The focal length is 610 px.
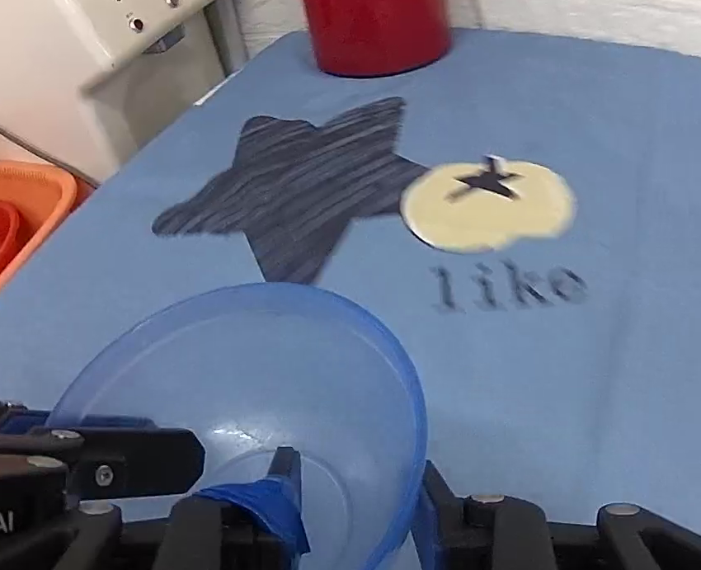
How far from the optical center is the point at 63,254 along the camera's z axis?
0.429 meters

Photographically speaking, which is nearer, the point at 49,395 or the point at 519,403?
the point at 519,403

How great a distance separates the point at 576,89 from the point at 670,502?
13.88 inches

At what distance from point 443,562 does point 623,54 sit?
0.536m

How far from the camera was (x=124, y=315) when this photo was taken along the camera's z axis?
1.198 feet

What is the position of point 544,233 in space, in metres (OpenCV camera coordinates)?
(0.114, -0.031, 0.349)

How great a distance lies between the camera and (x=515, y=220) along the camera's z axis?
1.186 feet

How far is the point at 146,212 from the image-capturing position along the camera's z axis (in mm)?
444

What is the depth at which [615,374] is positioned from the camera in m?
0.271

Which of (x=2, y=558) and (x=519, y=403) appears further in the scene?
(x=519, y=403)

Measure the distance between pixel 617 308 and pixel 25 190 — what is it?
70.5 cm

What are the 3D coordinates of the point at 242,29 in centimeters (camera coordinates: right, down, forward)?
(-13.5, -32.1, 71.6)

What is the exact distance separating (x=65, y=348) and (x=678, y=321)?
355mm

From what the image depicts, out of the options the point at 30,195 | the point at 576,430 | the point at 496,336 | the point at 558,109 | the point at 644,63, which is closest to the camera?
the point at 576,430

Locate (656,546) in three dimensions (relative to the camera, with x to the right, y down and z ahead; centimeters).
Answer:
(4.3, 3.7, 7.4)

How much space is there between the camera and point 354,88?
52.2 centimetres

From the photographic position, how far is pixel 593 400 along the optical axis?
0.264 metres

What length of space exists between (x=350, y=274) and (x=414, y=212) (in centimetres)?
6.3

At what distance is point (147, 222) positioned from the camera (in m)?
0.434

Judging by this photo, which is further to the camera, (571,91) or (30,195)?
(30,195)

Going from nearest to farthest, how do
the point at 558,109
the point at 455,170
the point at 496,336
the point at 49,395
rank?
the point at 496,336 < the point at 49,395 < the point at 455,170 < the point at 558,109

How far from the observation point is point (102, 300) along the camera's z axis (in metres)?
0.379

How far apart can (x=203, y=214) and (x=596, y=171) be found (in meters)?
0.271
